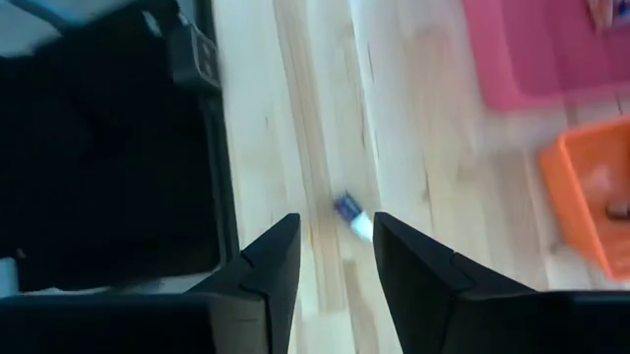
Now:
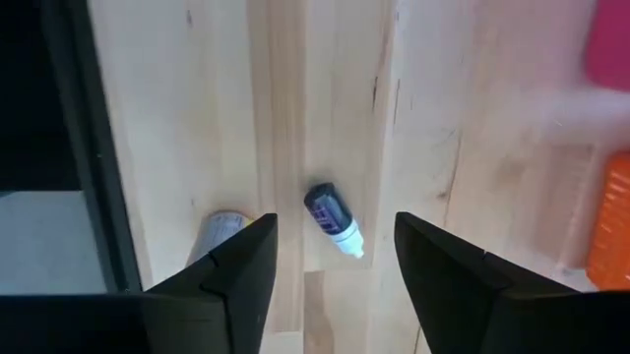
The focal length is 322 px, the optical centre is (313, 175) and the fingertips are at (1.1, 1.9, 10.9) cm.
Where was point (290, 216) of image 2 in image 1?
[327, 219]
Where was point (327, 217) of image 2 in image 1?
[350, 218]
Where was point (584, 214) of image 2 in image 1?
[541, 202]
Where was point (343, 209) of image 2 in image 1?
[359, 212]
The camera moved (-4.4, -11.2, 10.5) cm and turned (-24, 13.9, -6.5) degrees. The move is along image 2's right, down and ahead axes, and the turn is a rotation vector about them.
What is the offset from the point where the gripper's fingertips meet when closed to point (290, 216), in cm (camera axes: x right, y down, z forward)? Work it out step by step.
Match in image 1: (327, 219)
Lens distortion: small
With the camera's turn undone = (327, 219) rotated by (24, -13.9, 6.5) degrees = (249, 77)
Parallax in y = 77 − 216 = -139 px
Pixels from centre = 77 − 175 = -98 px
Depth = (focal length × move down − pixels from centre × move ahead) / parallax = (322 × (-11.2) − (-98) × 10.5) / (-139) = (-3606.4 − (-1029)) / (-139) = -2577.4 / (-139) = 18.5 cm
Right of the camera = (x − centre x) × depth / focal length = (290 − 313) × 18.5 / 322 = -1.3 cm
Down from the camera = (y − centre y) × depth / focal length = (216 − 175) × 18.5 / 322 = 2.4 cm
Offset = (right, down, depth) − fingertips = (-1.3, 2.4, 18.5) − (1.1, 1.9, 10.9) = (-2.4, 0.5, 7.6) cm
Between the fingers? no
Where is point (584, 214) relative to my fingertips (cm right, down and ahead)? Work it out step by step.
Match in image 1: (541, 202)
Lens distortion: small
With the camera's turn undone = (541, 202) rotated by (24, -13.9, 6.5) degrees = (448, 88)
Parallax in x = 448 − 584 = -136 px
Pixels from centre = 448 − 313 = 135 px
Depth = (focal length × move right − pixels from centre × move ahead) / parallax = (322 × (-4.4) − 135 × 10.5) / (-136) = (-1416.8 − 1417.5) / (-136) = -2834.3 / (-136) = 20.8 cm
Right of the camera ≈ 17.7 cm
Down from the camera ≈ 2.6 cm
Offset = (right, down, depth) − fingertips = (17.7, 2.6, 20.8) − (1.1, 1.9, 10.9) = (16.6, 0.7, 9.9) cm
Between the fingers? no
